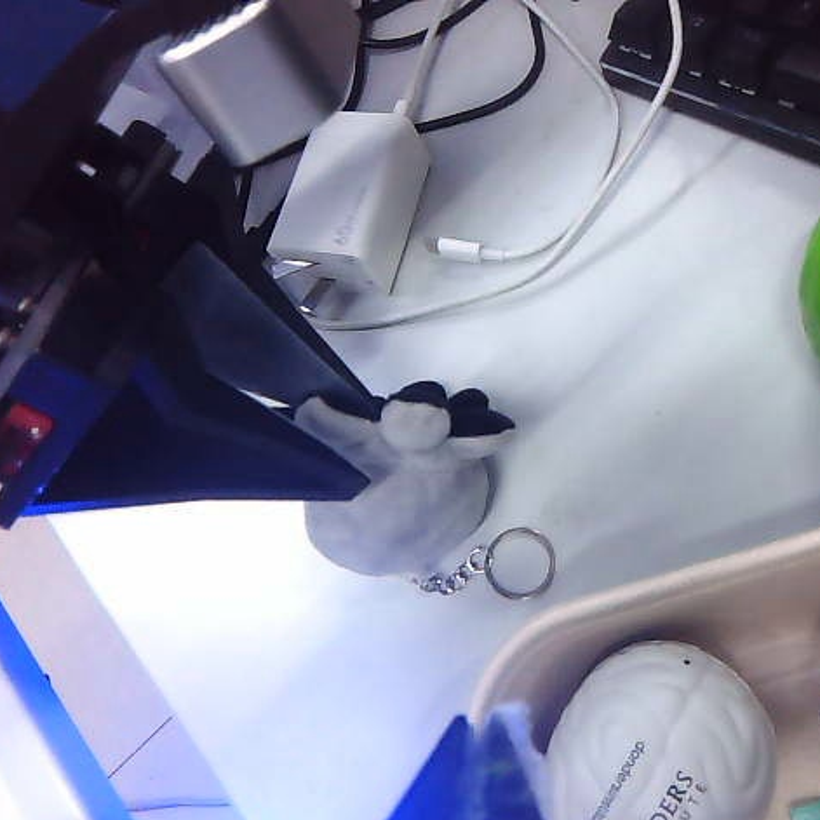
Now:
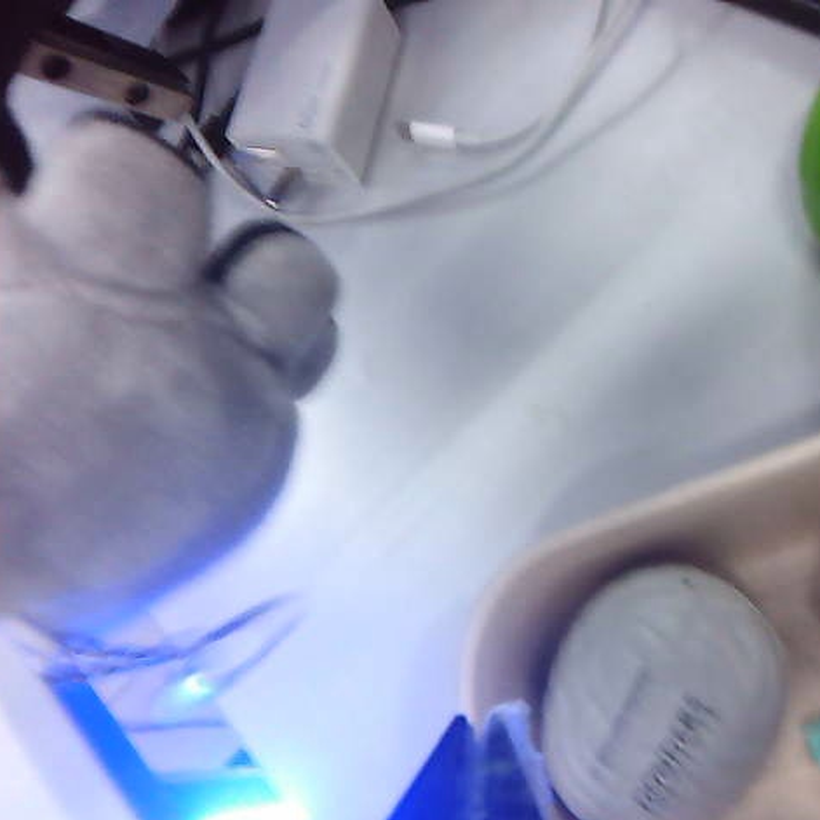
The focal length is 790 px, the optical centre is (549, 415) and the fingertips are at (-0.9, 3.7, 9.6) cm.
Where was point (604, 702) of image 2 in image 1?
[600, 773]
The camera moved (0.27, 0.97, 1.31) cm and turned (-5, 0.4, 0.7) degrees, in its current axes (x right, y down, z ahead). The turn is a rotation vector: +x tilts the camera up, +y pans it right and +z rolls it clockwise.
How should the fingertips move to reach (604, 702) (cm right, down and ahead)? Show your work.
Match in image 1: (600, 773)
Lens distortion: too large to triangulate
Estimated depth ≈ 19.3 cm
Right of the camera = (x − centre x) × depth ÷ focal length = (604 − 549) × 19.3 ÷ 790 = 1.3 cm
Down from the camera = (y − centre y) × depth ÷ focal length = (702 − 415) × 19.3 ÷ 790 = 7.0 cm
Offset = (right, down, depth) − fingertips = (1.3, 7.0, 19.3) − (-0.9, 3.7, 9.6) = (2.2, 3.3, 9.7) cm
Would closing now pinch that exact spot? no
